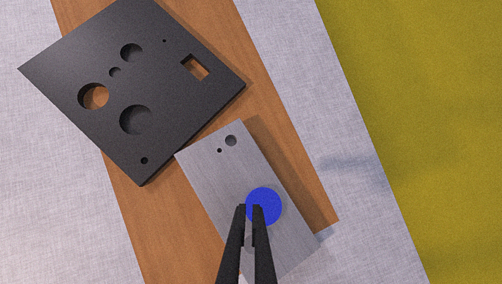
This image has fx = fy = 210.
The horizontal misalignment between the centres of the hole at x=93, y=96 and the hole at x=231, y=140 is 17.9 centimeters.
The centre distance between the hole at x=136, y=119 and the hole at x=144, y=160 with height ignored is 5.3 centimeters.
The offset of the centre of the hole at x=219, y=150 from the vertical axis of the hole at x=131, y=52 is 17.6 centimeters.
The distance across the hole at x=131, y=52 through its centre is 2.8 centimeters.
